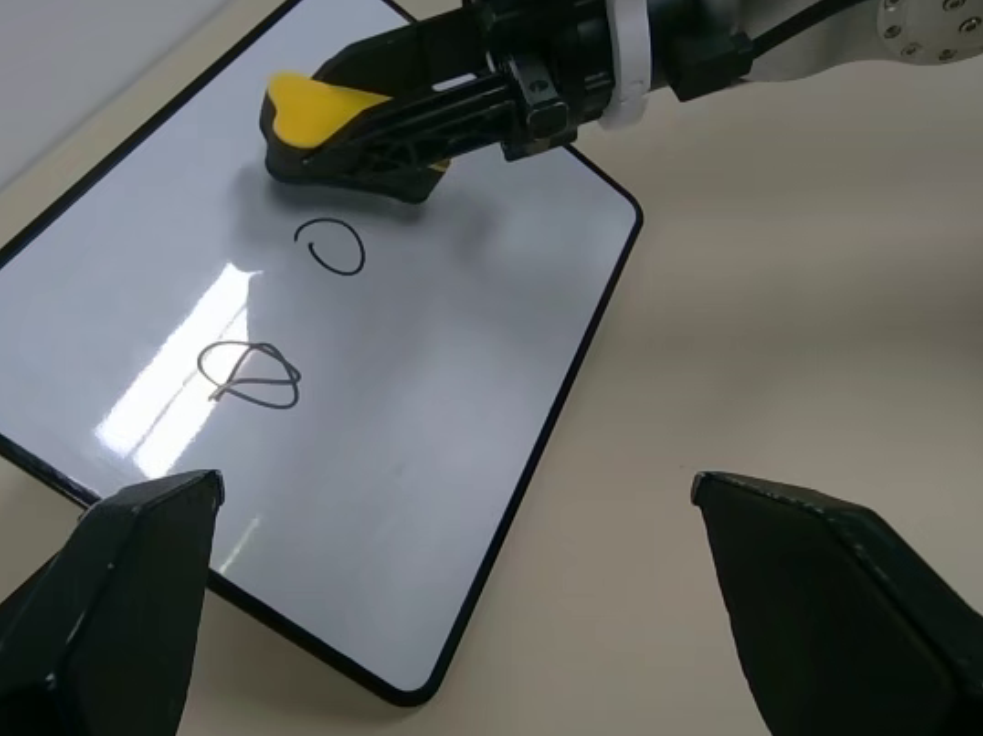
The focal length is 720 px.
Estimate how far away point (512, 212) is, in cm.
31.9
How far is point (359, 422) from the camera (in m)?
0.255
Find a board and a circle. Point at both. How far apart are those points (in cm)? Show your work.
Board: pixel (421, 450), depth ≈ 26.1 cm
Circle: pixel (331, 247), depth ≈ 27.3 cm
Difference in the image plane ≈ 8.4 cm
Depth difference = 27.3 - 26.1 = 1.2 cm
Distance = √(difference in the image plane² + depth difference²) = √(8.4² + 1.2²) = 8.5 cm
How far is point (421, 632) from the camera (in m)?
0.239
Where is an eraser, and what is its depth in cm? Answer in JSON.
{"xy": [320, 123], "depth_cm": 25.1}
